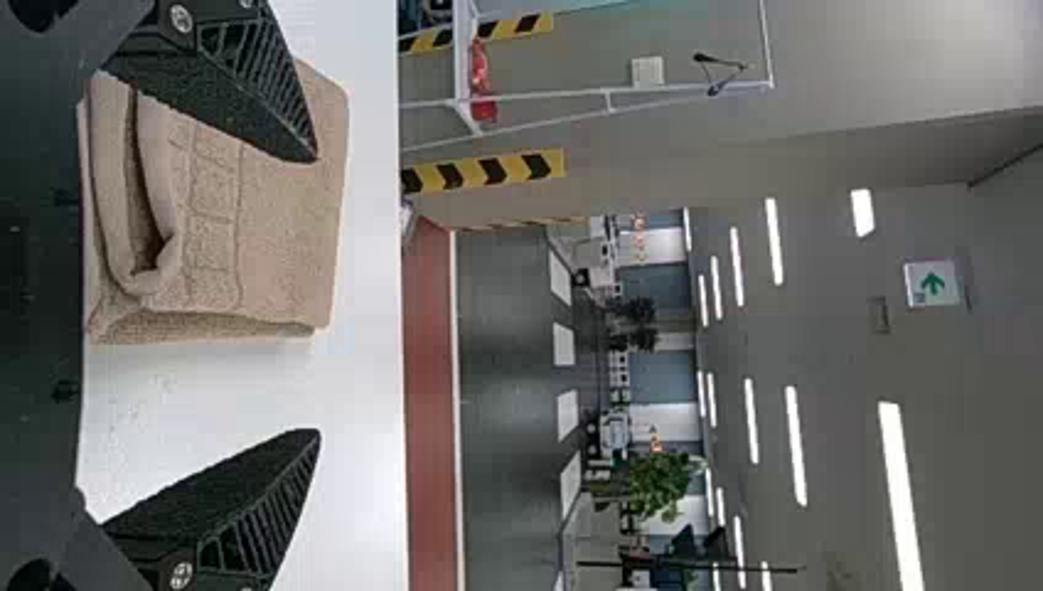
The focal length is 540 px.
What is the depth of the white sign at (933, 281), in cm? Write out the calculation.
Physical span ≈ 22.3 cm
Endpoints: (933, 262), (933, 306)
Span in the image = 306 - 262 = 44 px
Distance = focal length × physical span / span in the image = 540 × 22.3 / 44 = 273.7 cm
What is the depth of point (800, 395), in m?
5.638
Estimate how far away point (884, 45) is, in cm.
196.9
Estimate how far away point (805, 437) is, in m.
5.532
